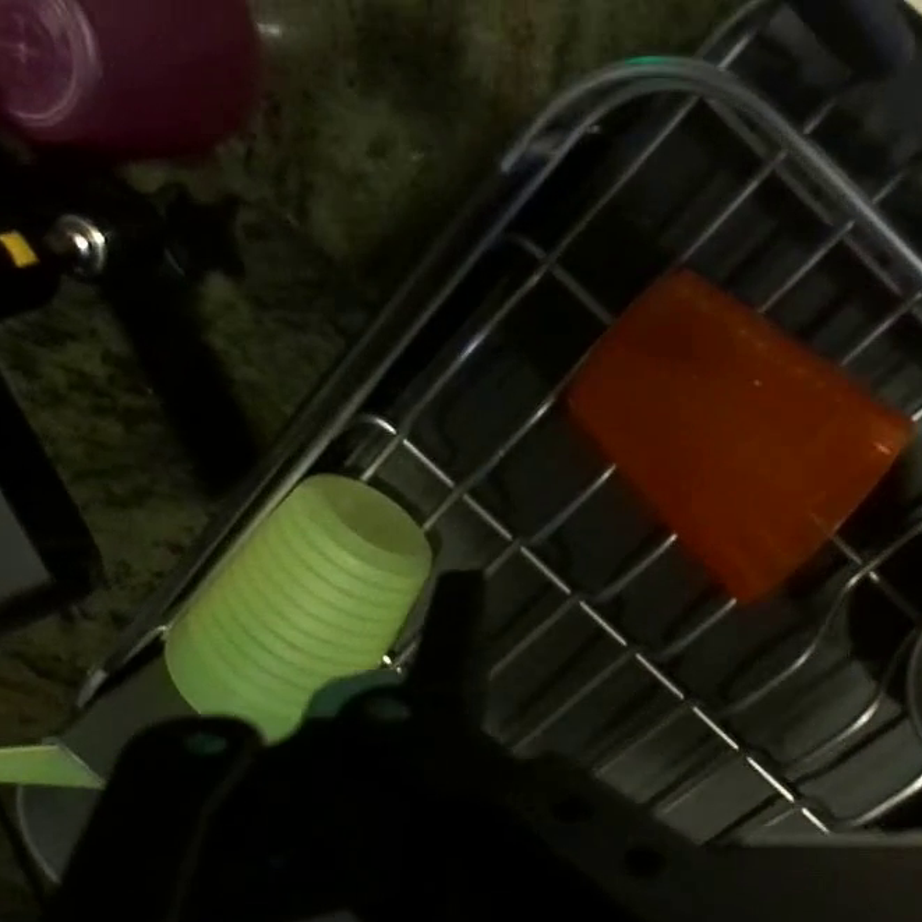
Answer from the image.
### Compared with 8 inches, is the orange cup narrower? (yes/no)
Yes

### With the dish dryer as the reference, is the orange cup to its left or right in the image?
Right

